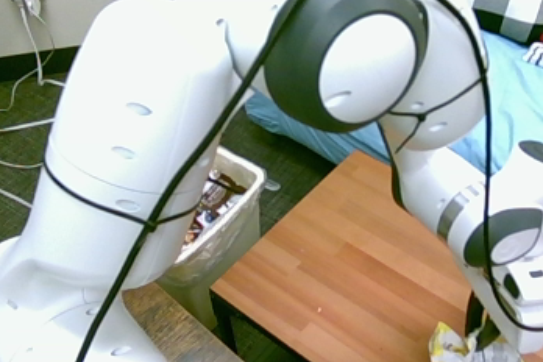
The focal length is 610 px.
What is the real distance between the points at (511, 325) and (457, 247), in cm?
16.8
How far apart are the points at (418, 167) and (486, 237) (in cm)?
11.9
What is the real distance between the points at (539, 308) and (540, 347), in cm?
5.7
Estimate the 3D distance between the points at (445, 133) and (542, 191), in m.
0.233
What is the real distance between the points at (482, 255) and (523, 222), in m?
0.057
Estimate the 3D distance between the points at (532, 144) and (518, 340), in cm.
25.0
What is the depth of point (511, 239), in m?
0.678
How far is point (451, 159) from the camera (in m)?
0.745
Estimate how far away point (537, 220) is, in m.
0.688
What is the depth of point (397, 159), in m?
0.713
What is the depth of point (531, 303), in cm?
74.0
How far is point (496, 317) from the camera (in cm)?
82.0
